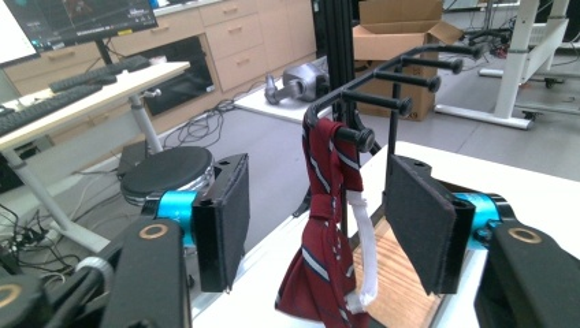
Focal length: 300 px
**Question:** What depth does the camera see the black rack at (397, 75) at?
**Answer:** approx. 22.6 centimetres

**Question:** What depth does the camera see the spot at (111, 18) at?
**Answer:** approx. 135.9 centimetres

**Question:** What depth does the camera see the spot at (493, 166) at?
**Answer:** approx. 43.5 centimetres

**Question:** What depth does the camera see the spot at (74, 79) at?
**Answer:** approx. 131.7 centimetres

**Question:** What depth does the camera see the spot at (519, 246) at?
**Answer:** approx. 5.8 centimetres

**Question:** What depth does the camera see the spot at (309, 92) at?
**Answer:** approx. 220.6 centimetres

